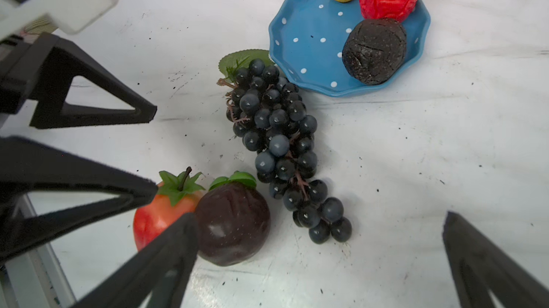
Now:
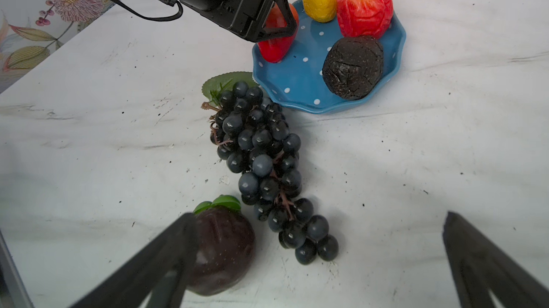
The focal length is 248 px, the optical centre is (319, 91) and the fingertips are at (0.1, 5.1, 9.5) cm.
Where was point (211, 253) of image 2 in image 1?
[229, 227]
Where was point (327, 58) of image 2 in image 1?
[348, 40]
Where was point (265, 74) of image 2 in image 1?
[282, 53]
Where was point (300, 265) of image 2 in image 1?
[313, 243]
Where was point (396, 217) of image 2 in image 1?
[411, 205]
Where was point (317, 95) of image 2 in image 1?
[334, 77]
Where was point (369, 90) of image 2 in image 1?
[390, 75]
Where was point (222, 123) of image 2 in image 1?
[239, 101]
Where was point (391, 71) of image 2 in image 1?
[413, 57]
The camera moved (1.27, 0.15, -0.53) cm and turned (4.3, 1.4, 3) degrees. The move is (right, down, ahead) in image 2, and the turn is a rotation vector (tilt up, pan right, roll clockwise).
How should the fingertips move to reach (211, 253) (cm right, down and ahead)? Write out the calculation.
Same point in image 1: (229, 227)
Lens distortion: small
With the camera's turn undone = (229, 227) rotated by (-4.3, -1.4, -3) degrees = (226, 259)
Disparity in x = 226 - 211 = 15 px
Pixels from centre = 226 - 319 = -93 px
Depth = (focal length * move right - pixels from centre * move ahead) / disparity = (248 * 1.27 - (-93) * (-0.53)) / 15 = (314.96 - 49.29) / 15 = 265.67 / 15 = 17.7 cm
Right of the camera: about -7.7 cm
Down from the camera: about 10.8 cm
From the fingertips = (right, down, depth) - fingertips = (-7.7, 10.8, 17.7) - (0.1, 5.1, 9.5) = (-7.8, 5.7, 8.2) cm
Between the fingers? no
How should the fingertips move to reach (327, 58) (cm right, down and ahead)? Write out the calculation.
Same point in image 1: (348, 40)
Lens distortion: small
With the camera's turn undone = (348, 40) rotated by (-4.3, -1.4, -3) degrees = (339, 58)
Disparity in x = 339 - 327 = 12 px
Pixels from centre = 339 - 319 = 20 px
Depth = (focal length * move right - pixels from centre * move ahead) / disparity = (248 * 1.27 - 20 * (-0.53)) / 12 = (314.96 - (-10.6)) / 12 = 325.56 / 12 = 27.1 cm
Right of the camera: about 0.8 cm
Down from the camera: about -3.4 cm
From the fingertips = (right, down, depth) - fingertips = (0.8, -3.4, 27.1) - (0.1, 5.1, 9.5) = (0.7, -8.5, 17.6) cm
Between the fingers? no
